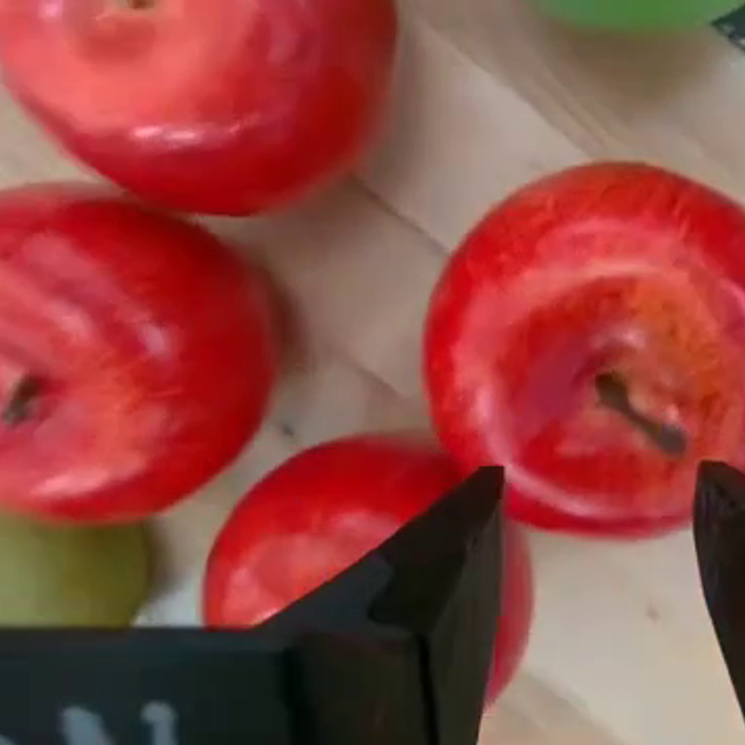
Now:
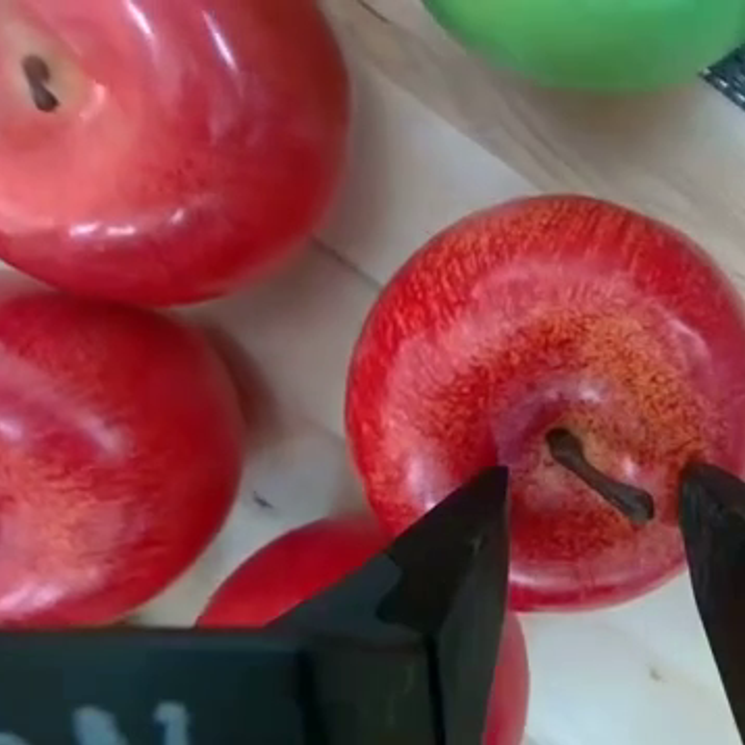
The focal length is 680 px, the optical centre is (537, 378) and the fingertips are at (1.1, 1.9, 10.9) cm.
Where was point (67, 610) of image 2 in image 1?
[112, 493]
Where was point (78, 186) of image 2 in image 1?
[146, 89]
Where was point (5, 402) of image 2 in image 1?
[69, 294]
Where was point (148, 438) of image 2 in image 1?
[194, 339]
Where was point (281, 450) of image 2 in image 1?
[308, 374]
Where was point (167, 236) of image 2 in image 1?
[224, 146]
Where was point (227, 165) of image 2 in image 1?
[284, 82]
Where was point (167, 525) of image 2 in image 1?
[206, 424]
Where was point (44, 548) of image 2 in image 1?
[97, 430]
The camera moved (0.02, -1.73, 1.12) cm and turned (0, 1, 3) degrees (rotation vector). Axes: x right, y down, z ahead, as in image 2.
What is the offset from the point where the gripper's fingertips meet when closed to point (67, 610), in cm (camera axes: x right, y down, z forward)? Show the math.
Same point in image 1: (112, 493)
Lens distortion: small
With the camera's turn undone = (112, 493) rotated by (0, -1, -3) degrees = (102, 517)
Shift in y = 517 - 610 = -93 px
Pixels from centre = 517 - 378 = 139 px
Depth = (focal length * move down - pixels from centre * move ahead) / shift = (680 * (-1.73) - 139 * 1.12) / (-93) = (-1176.4 - 155.68) / (-93) = -1332.08 / (-93) = 14.3 cm
Right of the camera ~ -10.0 cm
Down from the camera ~ 5.0 cm
Offset = (right, down, depth) - fingertips = (-10.0, 5.0, 14.3) - (1.1, 1.9, 10.9) = (-11.1, 3.1, 3.4) cm
Between the fingers? no
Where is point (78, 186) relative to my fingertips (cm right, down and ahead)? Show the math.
Same point in image 1: (146, 89)
Lens distortion: small
With the camera's turn undone = (146, 89) rotated by (0, -1, -3) degrees = (115, 107)
Shift in y = 107 - 186 = -79 px
Pixels from centre = 107 - 378 = -271 px
Depth = (focal length * move down - pixels from centre * move ahead) / shift = (680 * (-1.73) - (-271) * 1.12) / (-79) = (-1176.4 - (-303.52)) / (-79) = -872.88 / (-79) = 11.0 cm
Right of the camera = (x - centre x) * depth / focal length = (78 - 537) * 11.0 / 680 = -7.4 cm
Down from the camera = (y - centre y) * depth / focal length = (186 - 378) * 11.0 / 680 = -3.1 cm
Offset = (right, down, depth) - fingertips = (-7.4, -3.1, 11.0) - (1.1, 1.9, 10.9) = (-8.5, -5.0, 0.1) cm
Between the fingers? no
